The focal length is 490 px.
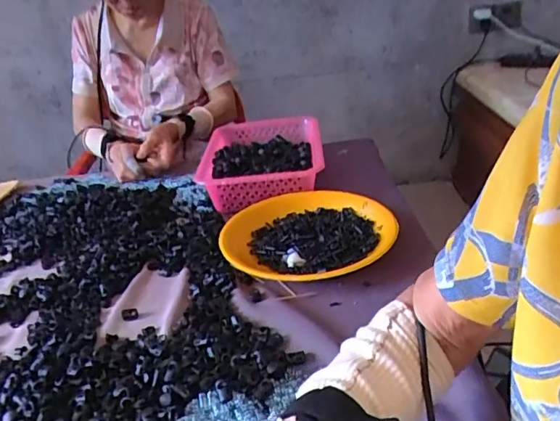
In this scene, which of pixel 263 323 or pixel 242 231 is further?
pixel 242 231

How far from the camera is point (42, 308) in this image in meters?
0.646

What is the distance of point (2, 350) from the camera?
0.593 meters

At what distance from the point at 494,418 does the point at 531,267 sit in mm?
181

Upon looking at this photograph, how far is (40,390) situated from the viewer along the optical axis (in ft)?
1.586

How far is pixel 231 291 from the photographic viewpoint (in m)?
0.629

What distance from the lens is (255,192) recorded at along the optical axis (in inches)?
32.37

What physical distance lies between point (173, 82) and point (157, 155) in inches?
9.07

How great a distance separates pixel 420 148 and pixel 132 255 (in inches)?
53.45

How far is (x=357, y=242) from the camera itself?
67.4cm

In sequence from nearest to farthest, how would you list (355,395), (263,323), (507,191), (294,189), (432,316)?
(507,191) < (355,395) < (432,316) < (263,323) < (294,189)

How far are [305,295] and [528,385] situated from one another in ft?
1.114

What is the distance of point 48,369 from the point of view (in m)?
0.510

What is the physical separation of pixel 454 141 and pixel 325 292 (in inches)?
55.04

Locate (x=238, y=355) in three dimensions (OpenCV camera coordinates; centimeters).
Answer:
(-4.3, 15.1, 51.0)

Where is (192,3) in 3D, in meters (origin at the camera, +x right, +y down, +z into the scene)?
(-0.194, -0.458, 1.086)

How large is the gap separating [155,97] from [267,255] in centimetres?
67.1

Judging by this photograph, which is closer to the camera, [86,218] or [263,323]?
[263,323]

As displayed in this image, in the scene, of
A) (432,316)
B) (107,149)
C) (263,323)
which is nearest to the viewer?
(432,316)

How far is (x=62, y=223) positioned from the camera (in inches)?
32.89

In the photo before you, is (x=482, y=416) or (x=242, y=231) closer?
(x=482, y=416)

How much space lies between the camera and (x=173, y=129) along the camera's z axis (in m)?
1.070

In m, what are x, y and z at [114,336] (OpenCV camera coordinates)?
(-0.197, 0.150, 0.585)
